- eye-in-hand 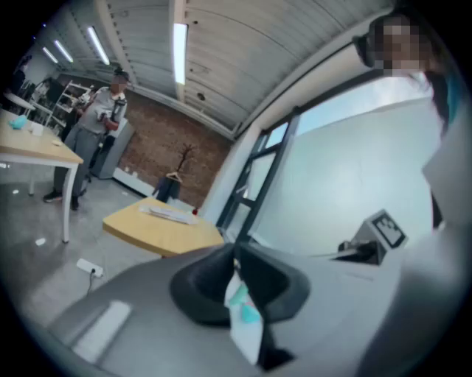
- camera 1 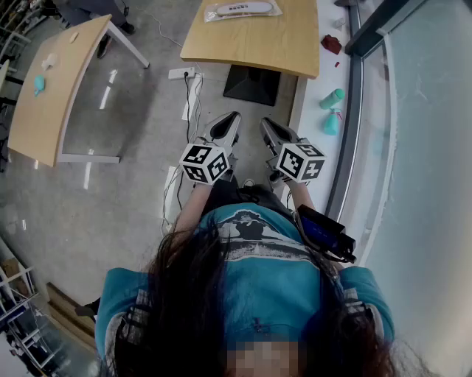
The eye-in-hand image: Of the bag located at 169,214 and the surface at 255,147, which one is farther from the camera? The surface at 255,147 lies farther out.
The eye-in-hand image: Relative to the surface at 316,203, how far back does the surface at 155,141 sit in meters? About 1.71 meters further away.
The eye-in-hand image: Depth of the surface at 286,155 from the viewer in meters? Around 1.25 meters.
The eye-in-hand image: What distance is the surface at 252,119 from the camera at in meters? It's roughly 2.22 meters from the lens.
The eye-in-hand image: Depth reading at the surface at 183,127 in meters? I'd say 2.71 meters.
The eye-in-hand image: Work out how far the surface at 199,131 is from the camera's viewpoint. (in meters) It's about 2.88 meters away.
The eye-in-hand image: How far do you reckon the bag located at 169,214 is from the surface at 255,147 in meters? They're about 2.03 meters apart.
